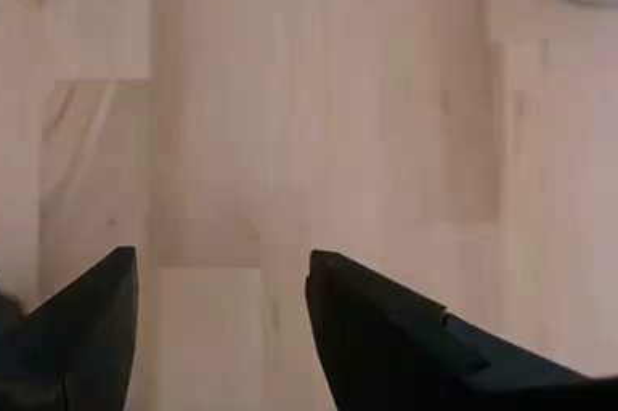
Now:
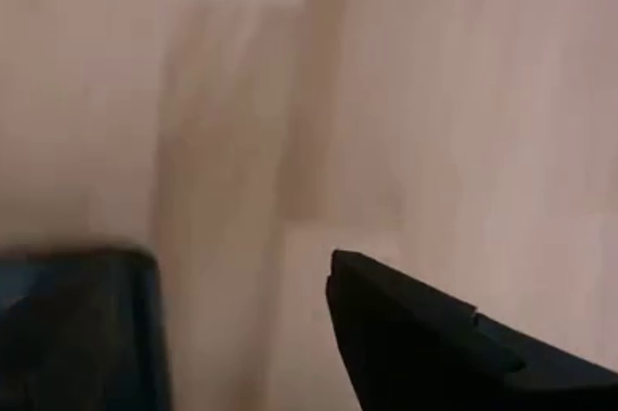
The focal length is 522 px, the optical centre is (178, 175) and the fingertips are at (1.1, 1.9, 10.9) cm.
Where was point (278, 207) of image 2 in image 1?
[150, 253]
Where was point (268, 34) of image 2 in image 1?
[124, 102]
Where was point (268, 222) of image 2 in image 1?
[141, 266]
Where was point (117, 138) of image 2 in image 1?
[4, 207]
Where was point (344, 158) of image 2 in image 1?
[201, 202]
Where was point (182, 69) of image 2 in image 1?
[55, 142]
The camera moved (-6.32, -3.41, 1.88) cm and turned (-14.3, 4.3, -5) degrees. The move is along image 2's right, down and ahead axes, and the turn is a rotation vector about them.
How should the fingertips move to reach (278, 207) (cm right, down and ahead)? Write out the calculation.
Same point in image 1: (150, 253)
Lens distortion: small
Without the rotation = (150, 253) rotated by (14.3, -4.3, 5) degrees = (110, 118)
Parallax in x = 110 − 278 = -168 px
Pixels from centre = 110 − 178 = -68 px
Depth = (focal length × move right − pixels from centre × move ahead) / parallax = (522 × (-6.32) − (-68) × 1.88) / (-168) = (-3299.04 − (-127.84)) / (-168) = -3171.2 / (-168) = 18.9 cm
Right of the camera = (x − centre x) × depth / focal length = (278 − 178) × 18.9 / 522 = 3.6 cm
Down from the camera = (y − centre y) × depth / focal length = (207 − 175) × 18.9 / 522 = 1.2 cm
Offset = (right, down, depth) − fingertips = (3.6, 1.2, 18.9) − (1.1, 1.9, 10.9) = (2.5, -0.7, 8.0) cm
Between the fingers? no
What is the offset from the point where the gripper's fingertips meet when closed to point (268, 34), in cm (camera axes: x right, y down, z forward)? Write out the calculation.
Same point in image 1: (124, 102)
Lens distortion: small
Without the rotation = (124, 102) rotated by (14.3, -4.3, 5) degrees = (92, -47)
Parallax in x = 92 − 268 = -176 px
Pixels from centre = 92 − 178 = -86 px
Depth = (focal length × move right − pixels from centre × move ahead) / parallax = (522 × (-6.32) − (-86) × 1.88) / (-176) = (-3299.04 − (-161.68)) / (-176) = -3137.36 / (-176) = 17.8 cm
Right of the camera = (x − centre x) × depth / focal length = (268 − 178) × 17.8 / 522 = 3.1 cm
Down from the camera = (y − centre y) × depth / focal length = (34 − 175) × 17.8 / 522 = -4.8 cm
Offset = (right, down, depth) − fingertips = (3.1, -4.8, 17.8) − (1.1, 1.9, 10.9) = (2.0, -6.7, 6.9) cm
Between the fingers? no
